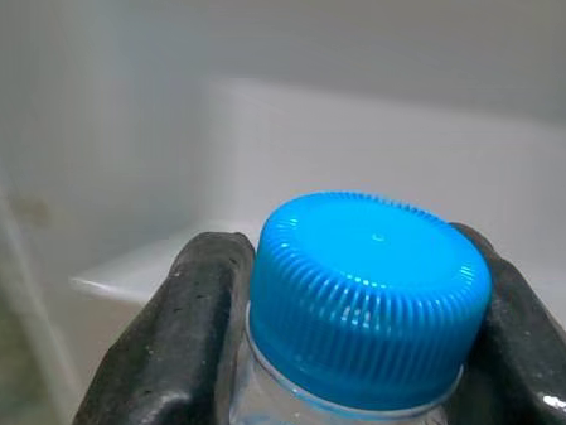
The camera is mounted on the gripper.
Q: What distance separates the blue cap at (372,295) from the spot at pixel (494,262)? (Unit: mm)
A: 28
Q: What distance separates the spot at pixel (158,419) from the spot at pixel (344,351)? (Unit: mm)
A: 22
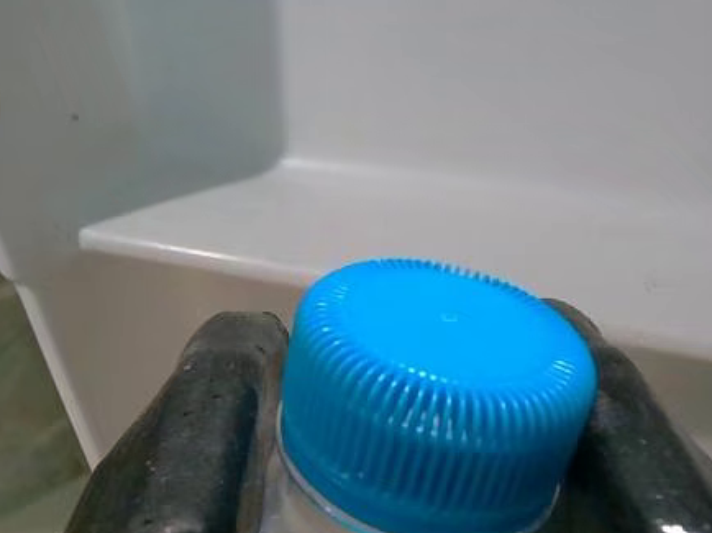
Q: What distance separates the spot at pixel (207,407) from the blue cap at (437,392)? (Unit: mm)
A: 23
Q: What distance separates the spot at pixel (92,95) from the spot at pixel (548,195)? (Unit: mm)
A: 168
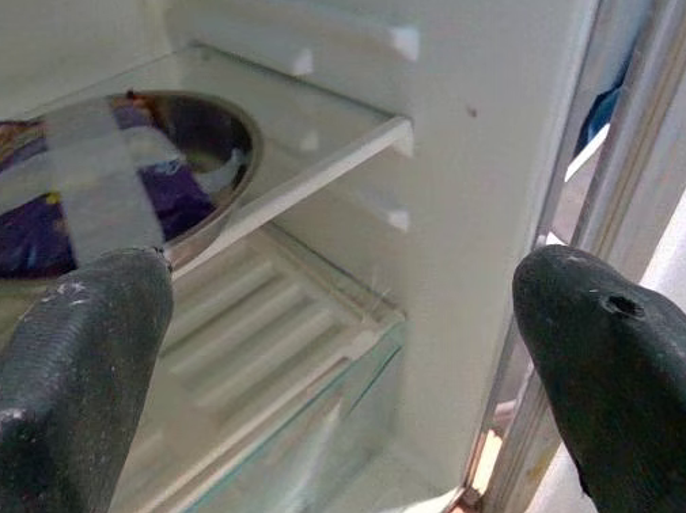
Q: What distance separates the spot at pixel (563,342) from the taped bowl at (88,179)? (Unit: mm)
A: 221
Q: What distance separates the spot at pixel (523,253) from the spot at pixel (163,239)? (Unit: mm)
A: 222
